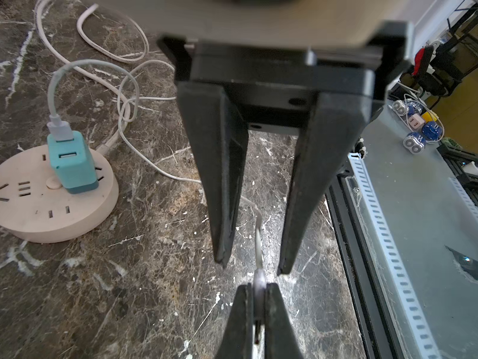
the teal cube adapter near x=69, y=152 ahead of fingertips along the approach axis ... 11.4 cm
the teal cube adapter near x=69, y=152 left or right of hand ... left
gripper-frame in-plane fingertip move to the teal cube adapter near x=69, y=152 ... 17.4 cm to the left; 2.4 cm up
